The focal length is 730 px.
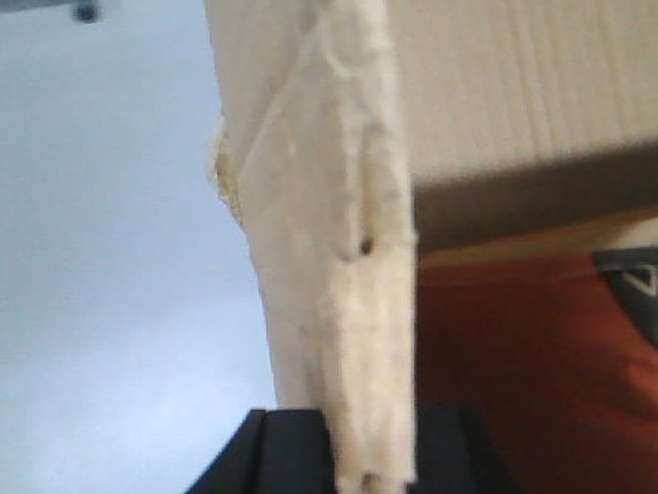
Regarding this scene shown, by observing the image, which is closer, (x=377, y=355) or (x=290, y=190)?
(x=377, y=355)

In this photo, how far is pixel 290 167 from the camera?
0.410 ft

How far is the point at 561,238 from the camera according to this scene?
224 mm

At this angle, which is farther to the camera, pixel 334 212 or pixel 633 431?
pixel 633 431

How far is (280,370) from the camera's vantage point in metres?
0.18

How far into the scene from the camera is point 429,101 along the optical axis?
0.29 metres

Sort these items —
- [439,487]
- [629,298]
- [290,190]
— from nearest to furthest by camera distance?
[439,487] → [290,190] → [629,298]

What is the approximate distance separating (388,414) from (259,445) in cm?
2.0

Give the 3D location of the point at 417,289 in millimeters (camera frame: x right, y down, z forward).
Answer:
(34, 16, 277)

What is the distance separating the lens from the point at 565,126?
0.969 feet

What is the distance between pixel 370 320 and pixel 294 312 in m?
0.04

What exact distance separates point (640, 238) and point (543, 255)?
0.03 meters

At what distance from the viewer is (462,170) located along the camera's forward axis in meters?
0.29

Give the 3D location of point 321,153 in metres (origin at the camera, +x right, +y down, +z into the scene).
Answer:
(-0.001, -0.014, 0.106)

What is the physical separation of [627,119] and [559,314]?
0.14m

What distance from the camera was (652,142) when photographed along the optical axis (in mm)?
302

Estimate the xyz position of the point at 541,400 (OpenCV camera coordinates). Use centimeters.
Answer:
(6.3, 4.5, 21.6)

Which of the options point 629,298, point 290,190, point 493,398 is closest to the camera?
point 290,190

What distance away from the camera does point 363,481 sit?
90mm

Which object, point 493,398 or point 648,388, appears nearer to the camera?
point 648,388

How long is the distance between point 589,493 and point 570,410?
32 millimetres

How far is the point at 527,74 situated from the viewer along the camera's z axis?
0.29 m
